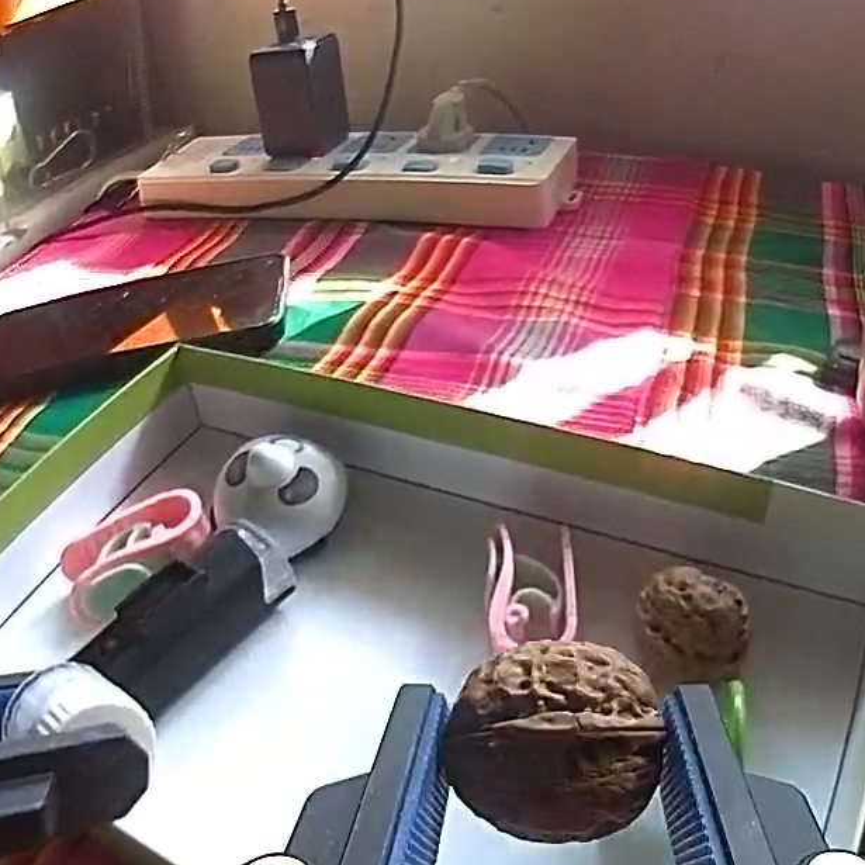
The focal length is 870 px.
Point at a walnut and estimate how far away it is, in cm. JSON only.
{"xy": [554, 740], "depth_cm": 10.6}
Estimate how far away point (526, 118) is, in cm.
52.9
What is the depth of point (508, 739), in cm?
10.7
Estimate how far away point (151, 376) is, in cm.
26.5
